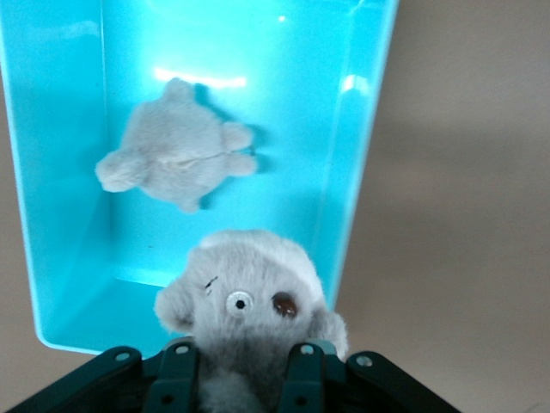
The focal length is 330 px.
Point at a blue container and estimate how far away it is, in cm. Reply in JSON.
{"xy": [290, 68], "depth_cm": 29.3}
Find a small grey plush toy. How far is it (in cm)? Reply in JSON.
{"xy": [247, 297], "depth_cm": 12.2}
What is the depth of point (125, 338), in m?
0.298
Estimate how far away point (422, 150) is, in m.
0.308
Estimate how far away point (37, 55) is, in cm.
23.5
